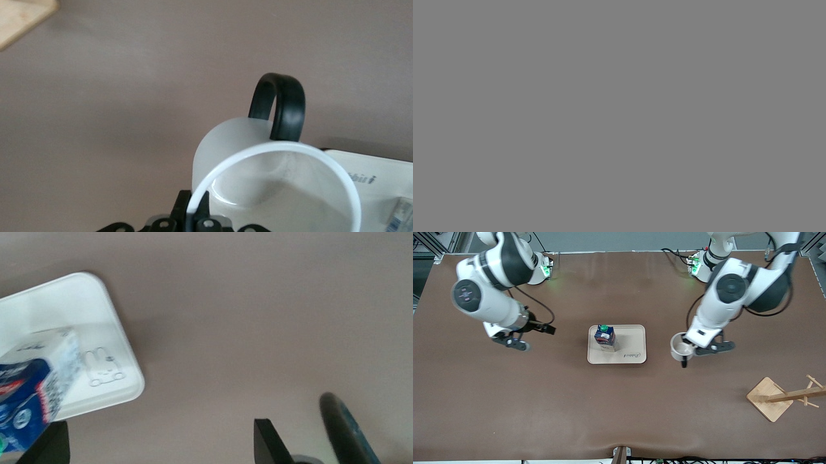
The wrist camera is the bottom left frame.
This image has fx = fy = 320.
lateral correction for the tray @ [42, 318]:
left
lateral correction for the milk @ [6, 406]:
left
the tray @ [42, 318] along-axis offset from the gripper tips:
303 millimetres
